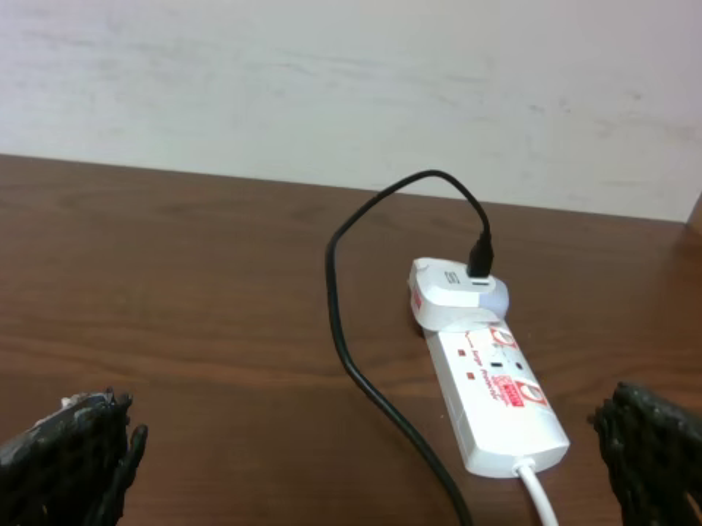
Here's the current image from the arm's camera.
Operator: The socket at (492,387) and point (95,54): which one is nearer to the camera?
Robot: socket at (492,387)
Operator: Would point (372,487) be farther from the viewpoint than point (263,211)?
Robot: no
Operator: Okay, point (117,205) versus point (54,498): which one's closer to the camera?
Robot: point (54,498)
